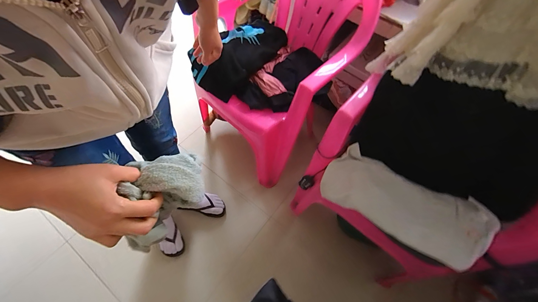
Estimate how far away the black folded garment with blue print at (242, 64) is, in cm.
88.2
